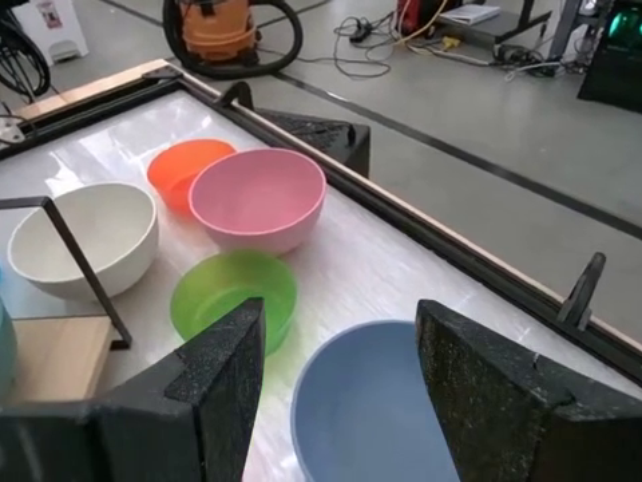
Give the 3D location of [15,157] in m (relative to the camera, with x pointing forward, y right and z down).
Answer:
(0.707, -0.516, -0.141)

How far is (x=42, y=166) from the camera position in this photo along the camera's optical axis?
0.683 metres

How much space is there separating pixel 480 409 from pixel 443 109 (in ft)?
8.472

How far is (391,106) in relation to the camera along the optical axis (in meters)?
2.510

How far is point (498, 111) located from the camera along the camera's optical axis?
94.10 inches

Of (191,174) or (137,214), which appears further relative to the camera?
(191,174)

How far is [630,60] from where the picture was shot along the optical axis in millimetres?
2223

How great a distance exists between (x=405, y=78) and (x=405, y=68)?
13.5 centimetres

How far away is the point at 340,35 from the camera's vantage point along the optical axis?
10.923 ft

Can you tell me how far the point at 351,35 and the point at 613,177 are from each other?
2.148 meters

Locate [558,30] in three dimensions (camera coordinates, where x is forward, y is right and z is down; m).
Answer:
(2.631, 1.407, -1.253)

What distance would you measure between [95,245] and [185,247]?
108 mm

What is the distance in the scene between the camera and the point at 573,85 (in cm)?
255.7

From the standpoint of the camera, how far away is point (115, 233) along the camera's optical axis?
0.516 metres

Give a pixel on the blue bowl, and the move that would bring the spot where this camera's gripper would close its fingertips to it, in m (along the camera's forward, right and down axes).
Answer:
[384, 400], offset (0.238, 0.044, 0.108)

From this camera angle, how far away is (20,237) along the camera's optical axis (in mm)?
447

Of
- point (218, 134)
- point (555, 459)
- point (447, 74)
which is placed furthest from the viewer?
point (447, 74)

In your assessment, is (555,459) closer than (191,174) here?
Yes
